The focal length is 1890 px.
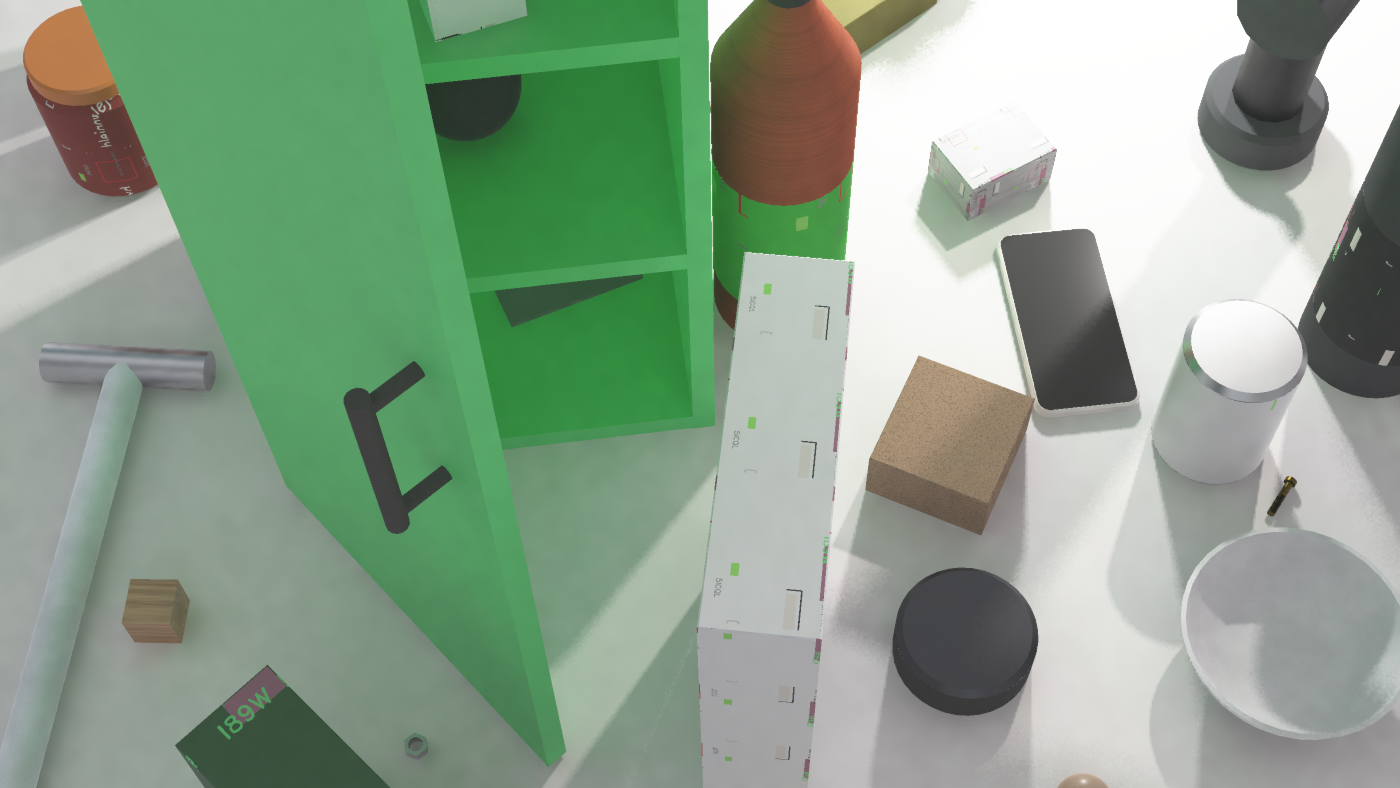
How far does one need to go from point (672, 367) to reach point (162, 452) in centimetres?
33.8

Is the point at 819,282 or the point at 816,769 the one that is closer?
the point at 819,282

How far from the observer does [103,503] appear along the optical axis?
1.192 m

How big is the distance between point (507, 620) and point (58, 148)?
0.582 m

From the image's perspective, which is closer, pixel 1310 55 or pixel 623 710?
pixel 623 710

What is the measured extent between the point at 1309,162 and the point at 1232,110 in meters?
0.072

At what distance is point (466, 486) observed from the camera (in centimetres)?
83.8

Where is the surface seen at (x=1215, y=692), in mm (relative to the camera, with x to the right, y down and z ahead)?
(297, 172, 1088)

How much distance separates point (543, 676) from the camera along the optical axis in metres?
1.014

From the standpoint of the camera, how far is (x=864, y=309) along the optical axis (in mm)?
1283

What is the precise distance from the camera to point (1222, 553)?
3.735ft

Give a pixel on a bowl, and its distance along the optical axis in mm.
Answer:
[1294, 633], 1150 mm

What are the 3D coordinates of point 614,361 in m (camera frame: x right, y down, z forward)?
(-0.057, -0.021, 1.247)

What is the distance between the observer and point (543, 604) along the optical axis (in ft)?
3.846

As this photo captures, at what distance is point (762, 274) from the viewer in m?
0.927

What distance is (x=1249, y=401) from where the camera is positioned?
3.666 ft

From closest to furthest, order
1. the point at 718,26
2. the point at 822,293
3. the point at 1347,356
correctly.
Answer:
the point at 822,293 < the point at 1347,356 < the point at 718,26

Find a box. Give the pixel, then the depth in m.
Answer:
(949, 444), 1.179 m

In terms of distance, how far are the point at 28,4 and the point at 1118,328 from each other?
85.1 centimetres
